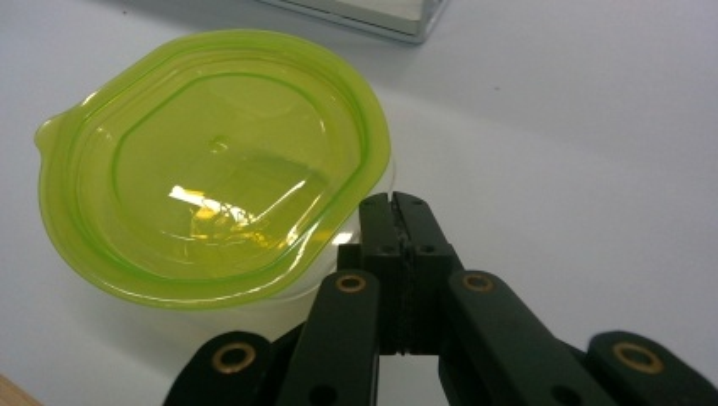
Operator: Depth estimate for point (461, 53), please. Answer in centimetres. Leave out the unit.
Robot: 22.4
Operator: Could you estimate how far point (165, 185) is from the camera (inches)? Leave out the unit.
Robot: 6.4
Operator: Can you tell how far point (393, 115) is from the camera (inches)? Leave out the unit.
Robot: 8.0
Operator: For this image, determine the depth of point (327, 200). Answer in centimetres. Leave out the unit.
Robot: 15.4
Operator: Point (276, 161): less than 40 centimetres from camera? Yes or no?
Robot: Yes.
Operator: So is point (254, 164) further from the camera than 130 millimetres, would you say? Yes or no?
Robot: Yes.
